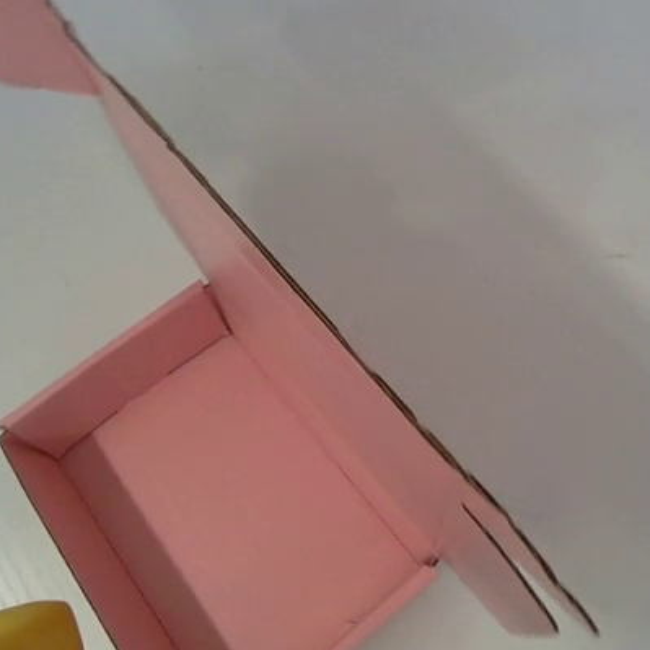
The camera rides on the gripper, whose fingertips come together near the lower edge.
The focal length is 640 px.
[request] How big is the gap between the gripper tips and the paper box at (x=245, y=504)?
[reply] around 18.7cm
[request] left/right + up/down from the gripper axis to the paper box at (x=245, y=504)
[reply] left by 5.9cm, down by 8.9cm
